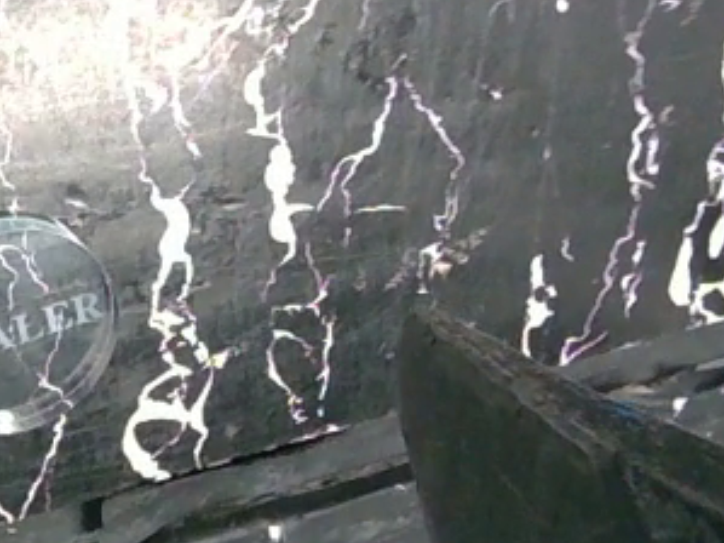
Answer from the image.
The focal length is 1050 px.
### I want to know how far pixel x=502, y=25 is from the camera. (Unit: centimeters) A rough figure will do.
Around 31 centimeters.

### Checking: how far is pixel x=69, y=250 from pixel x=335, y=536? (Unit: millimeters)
roughly 155 millimeters

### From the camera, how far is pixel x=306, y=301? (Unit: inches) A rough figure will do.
I'd say 12 inches.

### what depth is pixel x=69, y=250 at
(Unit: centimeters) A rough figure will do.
Approximately 26 centimeters.

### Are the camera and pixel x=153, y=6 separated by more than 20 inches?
No.

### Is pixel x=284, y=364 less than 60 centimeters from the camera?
Yes.

